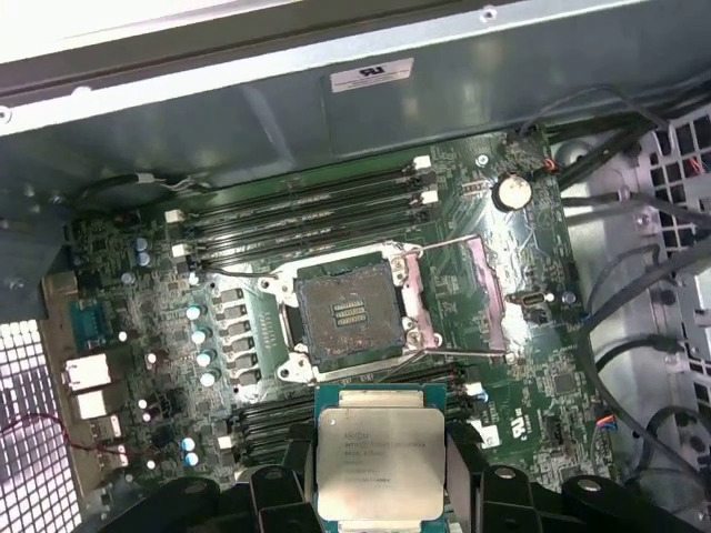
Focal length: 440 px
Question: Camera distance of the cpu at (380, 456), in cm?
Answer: About 14.2cm

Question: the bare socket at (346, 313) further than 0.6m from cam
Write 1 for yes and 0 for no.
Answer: 0

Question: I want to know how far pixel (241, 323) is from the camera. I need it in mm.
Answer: About 266mm

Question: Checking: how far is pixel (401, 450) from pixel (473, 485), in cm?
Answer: About 3.4cm

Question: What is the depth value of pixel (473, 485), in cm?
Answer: About 11.2cm

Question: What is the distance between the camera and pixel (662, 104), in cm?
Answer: About 26.1cm

